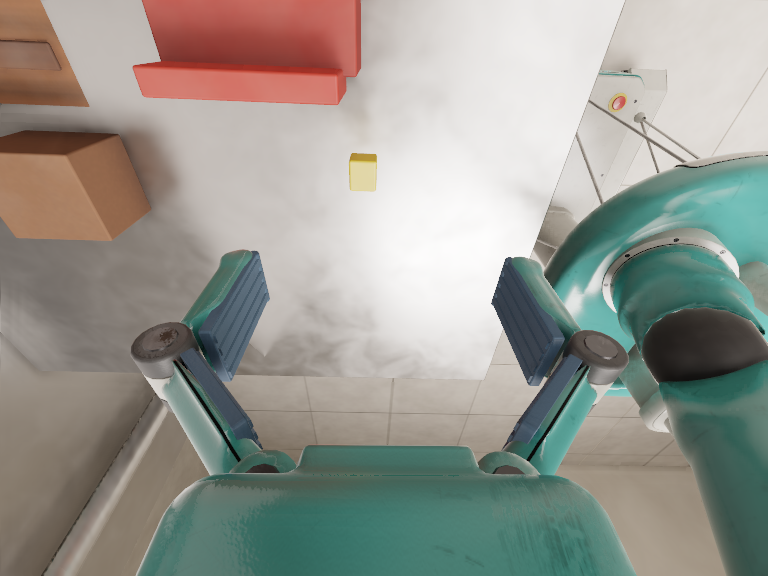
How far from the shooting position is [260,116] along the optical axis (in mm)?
308

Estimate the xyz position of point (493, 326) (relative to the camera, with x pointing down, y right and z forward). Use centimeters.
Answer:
(5.7, 16.2, 48.2)

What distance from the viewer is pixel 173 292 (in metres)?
0.44

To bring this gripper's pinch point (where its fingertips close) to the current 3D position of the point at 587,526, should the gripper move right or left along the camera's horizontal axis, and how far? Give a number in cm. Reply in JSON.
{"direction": "right", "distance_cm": 3.0}

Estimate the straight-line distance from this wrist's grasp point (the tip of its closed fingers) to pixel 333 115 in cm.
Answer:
23.8

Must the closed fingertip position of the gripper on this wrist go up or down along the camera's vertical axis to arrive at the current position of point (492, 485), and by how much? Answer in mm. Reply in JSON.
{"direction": "down", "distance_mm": 36}

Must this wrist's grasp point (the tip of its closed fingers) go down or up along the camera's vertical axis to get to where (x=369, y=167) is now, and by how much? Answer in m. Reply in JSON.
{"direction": "up", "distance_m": 0.090}

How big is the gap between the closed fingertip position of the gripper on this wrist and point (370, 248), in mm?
266

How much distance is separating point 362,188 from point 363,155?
0.03 meters

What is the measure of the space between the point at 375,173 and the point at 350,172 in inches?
0.78

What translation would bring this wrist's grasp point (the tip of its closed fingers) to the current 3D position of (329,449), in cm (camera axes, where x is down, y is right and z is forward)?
(3.4, -0.9, -7.7)

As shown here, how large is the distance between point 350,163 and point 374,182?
0.078 feet

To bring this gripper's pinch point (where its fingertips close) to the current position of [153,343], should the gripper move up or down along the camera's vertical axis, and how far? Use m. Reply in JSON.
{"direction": "down", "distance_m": 0.019}

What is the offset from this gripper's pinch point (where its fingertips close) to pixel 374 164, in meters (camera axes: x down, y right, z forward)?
(-0.092, -0.007, 0.119)

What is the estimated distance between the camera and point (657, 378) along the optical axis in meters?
0.38

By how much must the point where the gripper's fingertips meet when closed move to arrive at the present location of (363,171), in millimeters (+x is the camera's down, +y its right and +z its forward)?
(-88, -16, 123)

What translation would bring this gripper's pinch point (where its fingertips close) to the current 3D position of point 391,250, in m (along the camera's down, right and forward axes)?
(-0.041, 0.010, 0.264)

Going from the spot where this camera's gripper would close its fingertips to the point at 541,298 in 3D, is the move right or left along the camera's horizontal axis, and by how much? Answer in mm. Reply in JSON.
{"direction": "right", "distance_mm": 53}

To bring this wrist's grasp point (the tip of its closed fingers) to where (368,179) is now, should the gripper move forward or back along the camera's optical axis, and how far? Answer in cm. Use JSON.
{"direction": "forward", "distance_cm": 12.7}

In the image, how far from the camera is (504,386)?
6.831ft
